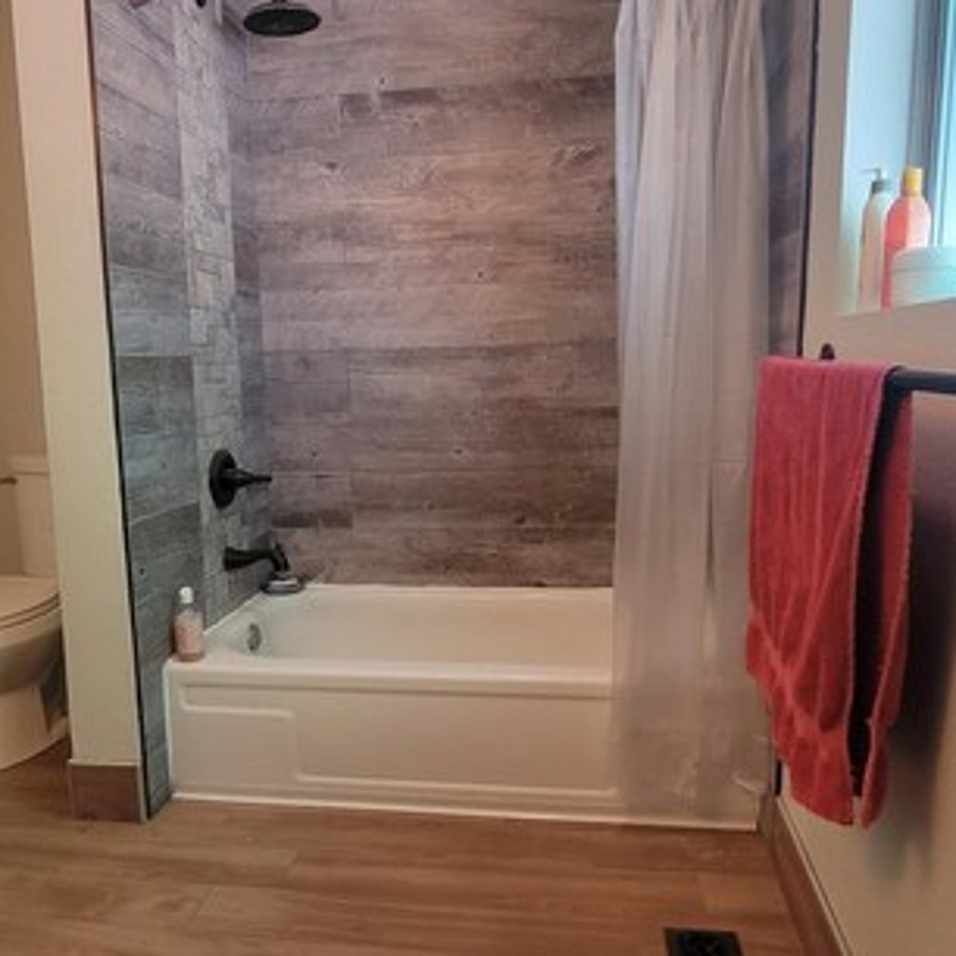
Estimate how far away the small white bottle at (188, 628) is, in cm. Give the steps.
Opposite edges: (188, 586), (188, 662)
Actual span ≈ 19.9 cm
Span in the image = 662 - 586 = 76 px
Focal length ≈ 780 px
Depth = focal length * actual span / span in the image = 780 * 19.9 / 76 = 204.2 cm
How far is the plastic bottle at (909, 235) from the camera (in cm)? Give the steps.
Opposite edges: (909, 165), (889, 306)
Actual span ≈ 20.9 cm
Span in the image = sqrt((909 - 889)^2 + (306 - 165)^2) = 142 px
Depth = focal length * actual span / span in the image = 780 * 20.9 / 142 = 114.8 cm
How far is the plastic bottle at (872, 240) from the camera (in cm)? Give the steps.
Opposite edges: (880, 169), (863, 310)
Actual span ≈ 22.9 cm
Span in the image = sqrt((880 - 863)^2 + (310 - 169)^2) = 142 px
Depth = focal length * actual span / span in the image = 780 * 22.9 / 142 = 125.8 cm
